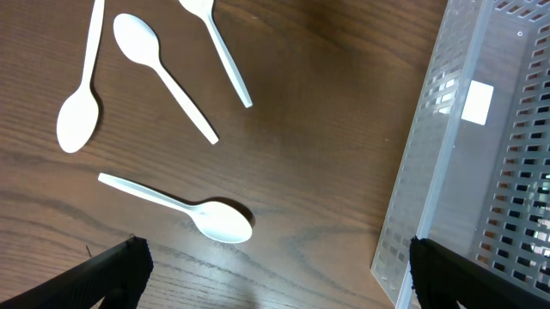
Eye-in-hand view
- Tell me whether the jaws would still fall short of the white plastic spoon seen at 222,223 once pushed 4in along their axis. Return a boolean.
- True
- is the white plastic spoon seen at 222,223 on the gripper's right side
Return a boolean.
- False
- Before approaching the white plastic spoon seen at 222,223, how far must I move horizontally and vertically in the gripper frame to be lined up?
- Left by 2.2in / down by 4.7in
